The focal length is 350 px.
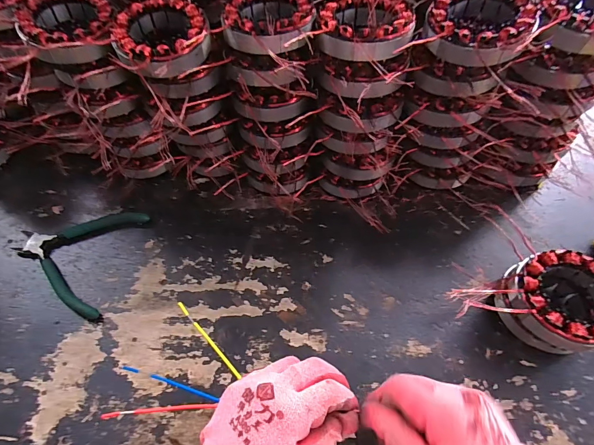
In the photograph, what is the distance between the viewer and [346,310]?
0.359m

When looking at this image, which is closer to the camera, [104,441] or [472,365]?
[104,441]

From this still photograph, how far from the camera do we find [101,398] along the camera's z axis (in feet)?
0.991

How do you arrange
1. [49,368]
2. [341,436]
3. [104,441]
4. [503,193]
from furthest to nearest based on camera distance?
[503,193] > [49,368] > [104,441] > [341,436]

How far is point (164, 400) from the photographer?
30.1 centimetres

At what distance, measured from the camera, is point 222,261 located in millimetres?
391

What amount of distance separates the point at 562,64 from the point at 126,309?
0.478m

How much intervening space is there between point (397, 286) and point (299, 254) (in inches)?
4.42

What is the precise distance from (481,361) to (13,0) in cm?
55.9

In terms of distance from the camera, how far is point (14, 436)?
0.925 feet

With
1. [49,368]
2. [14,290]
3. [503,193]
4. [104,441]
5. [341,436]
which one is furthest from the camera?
[503,193]

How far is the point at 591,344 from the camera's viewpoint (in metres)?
0.283

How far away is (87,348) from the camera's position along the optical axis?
1.077ft

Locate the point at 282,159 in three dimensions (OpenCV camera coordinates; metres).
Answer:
(-0.017, -0.071, 0.403)

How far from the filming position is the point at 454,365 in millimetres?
327

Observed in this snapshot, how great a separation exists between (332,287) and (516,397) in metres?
0.190

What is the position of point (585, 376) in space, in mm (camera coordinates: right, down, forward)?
(262, 142, 322)

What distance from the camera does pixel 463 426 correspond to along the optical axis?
0.213 metres

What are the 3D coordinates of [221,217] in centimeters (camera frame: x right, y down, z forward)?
(-9.4, -0.5, 42.5)

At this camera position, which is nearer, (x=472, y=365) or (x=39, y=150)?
(x=472, y=365)

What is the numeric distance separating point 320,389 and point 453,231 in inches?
10.36

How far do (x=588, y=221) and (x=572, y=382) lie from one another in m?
0.202

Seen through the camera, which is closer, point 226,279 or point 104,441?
point 104,441
